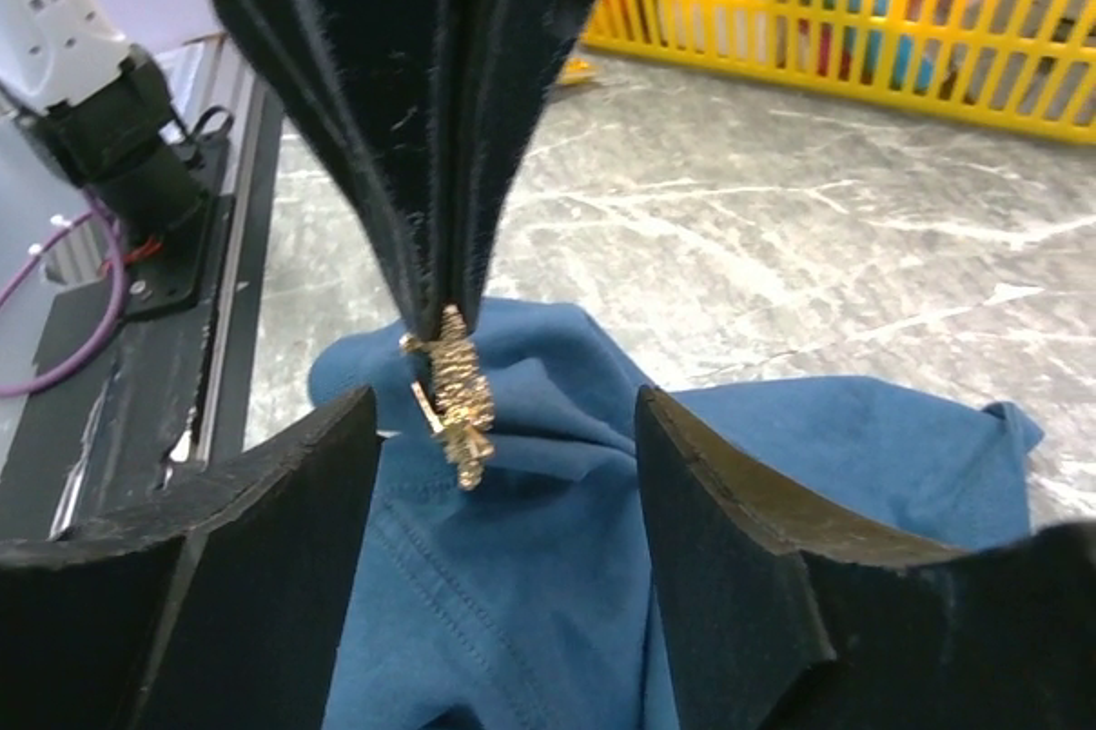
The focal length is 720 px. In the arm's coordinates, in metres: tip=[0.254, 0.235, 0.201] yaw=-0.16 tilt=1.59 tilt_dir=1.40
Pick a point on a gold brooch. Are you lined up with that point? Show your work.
Gold brooch: pixel (461, 414)
Going straight down, the gripper lands at: (503, 400)
Error right in the image ≈ -0.007 m
Error up in the image ≈ -0.007 m
Image right, in the arm's axes = (cos(yaw), sin(yaw)) = (cos(-0.16), sin(-0.16)) = (0.987, -0.159)
Image up, in the arm's axes = (-sin(yaw), cos(yaw)) = (0.159, 0.987)
Move = error right · image right + error up · image up = -0.007 · (0.987, -0.159) + (-0.007) · (0.159, 0.987) = (-0.008, -0.006) m
New position = tip + move = (0.254, 0.235) + (-0.008, -0.006) = (0.246, 0.229) m
Length of the move = √((-0.008)² + (-0.006)²) = 0.010 m
Lined up (within 0.02 m)? 0.010 < 0.02, so yes
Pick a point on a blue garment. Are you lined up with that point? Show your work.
Blue garment: pixel (505, 625)
Going straight down, the gripper lands at: (503, 400)
Error right in the image ≈ -0.013 m
Error up in the image ≈ -0.025 m
Image right, in the arm's axes = (cos(yaw), sin(yaw)) = (cos(-0.16), sin(-0.16)) = (0.987, -0.159)
Image up, in the arm's axes = (-sin(yaw), cos(yaw)) = (0.159, 0.987)
Move = error right · image right + error up · image up = -0.013 · (0.987, -0.159) + (-0.025) · (0.159, 0.987) = (-0.017, -0.023) m
New position = tip + move = (0.254, 0.235) + (-0.017, -0.023) = (0.237, 0.212) m
Length of the move = √((-0.017)² + (-0.023)²) = 0.029 m
Lined up (within 0.02 m)? 0.029 ≥ 0.02, so no
